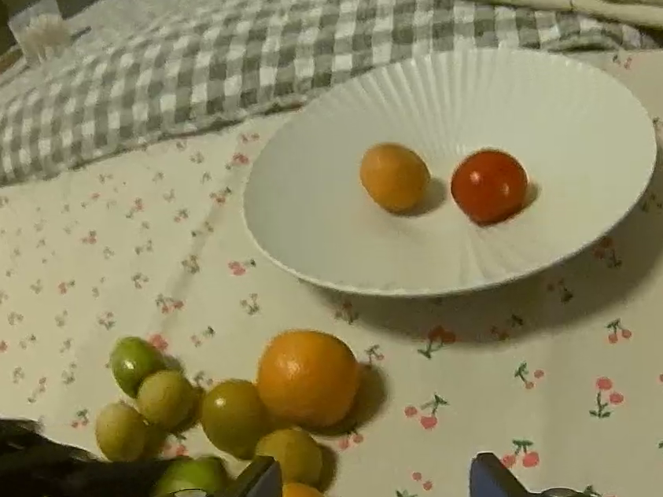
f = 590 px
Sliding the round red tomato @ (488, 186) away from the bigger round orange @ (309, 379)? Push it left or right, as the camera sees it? right
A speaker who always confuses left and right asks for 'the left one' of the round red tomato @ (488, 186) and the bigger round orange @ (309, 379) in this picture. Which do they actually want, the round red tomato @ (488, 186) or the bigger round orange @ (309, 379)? the round red tomato
